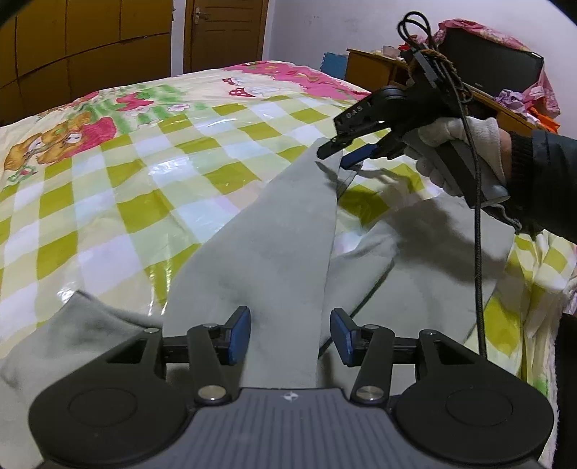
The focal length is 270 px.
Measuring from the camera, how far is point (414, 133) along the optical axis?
24.5cm

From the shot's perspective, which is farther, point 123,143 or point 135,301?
point 123,143

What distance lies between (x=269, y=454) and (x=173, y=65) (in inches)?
113.85

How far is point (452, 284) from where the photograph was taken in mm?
230

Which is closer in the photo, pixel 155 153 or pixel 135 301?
pixel 135 301

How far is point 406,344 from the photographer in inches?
3.55

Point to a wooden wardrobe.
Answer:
[72,43]

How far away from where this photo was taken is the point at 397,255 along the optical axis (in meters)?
0.254

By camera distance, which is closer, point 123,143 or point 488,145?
point 488,145

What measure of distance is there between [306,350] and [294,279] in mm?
57

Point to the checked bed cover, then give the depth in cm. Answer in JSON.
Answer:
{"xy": [144, 180], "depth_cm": 28.1}

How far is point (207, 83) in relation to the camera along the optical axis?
0.640 m

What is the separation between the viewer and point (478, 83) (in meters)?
1.026

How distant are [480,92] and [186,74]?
1.460 m

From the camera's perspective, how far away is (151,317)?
16.0cm

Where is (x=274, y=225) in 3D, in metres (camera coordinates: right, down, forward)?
(-0.013, -0.020, 0.225)

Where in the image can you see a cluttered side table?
(510, 119)

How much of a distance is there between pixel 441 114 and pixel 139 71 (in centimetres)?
218.4

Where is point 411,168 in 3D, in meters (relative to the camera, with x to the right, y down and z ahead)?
(0.194, -0.128, 0.380)

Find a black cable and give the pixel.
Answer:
(475, 252)

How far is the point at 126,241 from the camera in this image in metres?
0.213
